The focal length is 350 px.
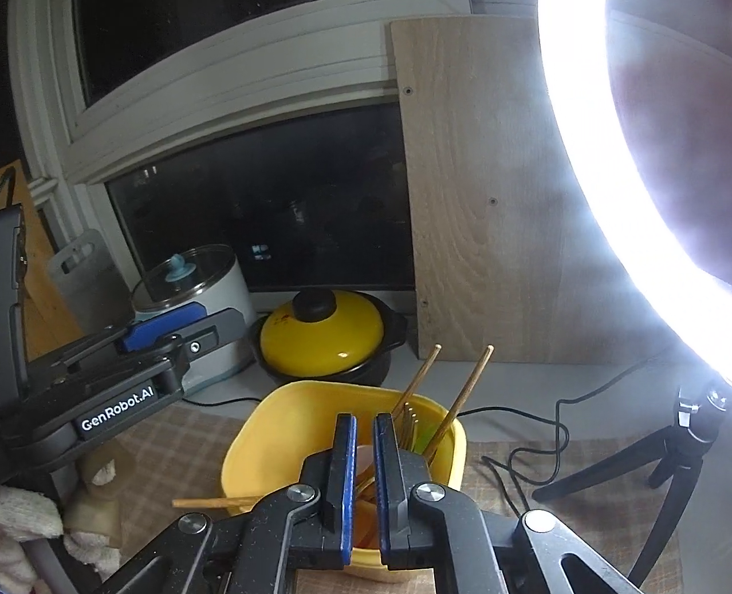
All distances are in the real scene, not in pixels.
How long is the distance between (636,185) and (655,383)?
389 mm

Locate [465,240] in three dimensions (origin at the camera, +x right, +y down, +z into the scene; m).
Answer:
(0.109, -0.064, 0.374)

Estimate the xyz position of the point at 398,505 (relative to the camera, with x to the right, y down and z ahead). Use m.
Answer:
(0.008, 0.047, 0.070)

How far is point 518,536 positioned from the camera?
59 millimetres

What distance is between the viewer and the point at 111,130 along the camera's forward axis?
1.386ft

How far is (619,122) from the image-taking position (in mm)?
107

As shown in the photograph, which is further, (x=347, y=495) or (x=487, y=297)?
(x=487, y=297)

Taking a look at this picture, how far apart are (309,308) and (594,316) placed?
34.3cm

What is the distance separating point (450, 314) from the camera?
41.9 cm

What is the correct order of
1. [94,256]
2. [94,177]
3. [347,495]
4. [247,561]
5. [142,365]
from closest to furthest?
[247,561] → [347,495] → [142,365] → [94,177] → [94,256]

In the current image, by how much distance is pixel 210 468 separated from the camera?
1.131ft

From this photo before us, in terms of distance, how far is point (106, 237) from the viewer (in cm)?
58.1

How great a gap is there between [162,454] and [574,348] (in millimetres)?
551

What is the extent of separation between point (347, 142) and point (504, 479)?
0.449 m

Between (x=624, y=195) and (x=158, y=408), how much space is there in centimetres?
21.8

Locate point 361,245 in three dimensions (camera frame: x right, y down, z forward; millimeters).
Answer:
(-7, -79, 539)

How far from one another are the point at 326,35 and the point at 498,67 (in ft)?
0.623

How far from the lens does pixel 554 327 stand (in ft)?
1.284

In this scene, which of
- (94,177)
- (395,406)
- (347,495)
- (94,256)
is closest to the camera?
(347,495)

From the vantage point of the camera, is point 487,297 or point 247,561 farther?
point 487,297

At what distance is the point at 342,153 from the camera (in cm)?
46.1

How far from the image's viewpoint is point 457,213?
364 millimetres

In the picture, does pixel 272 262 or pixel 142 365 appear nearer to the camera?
pixel 142 365
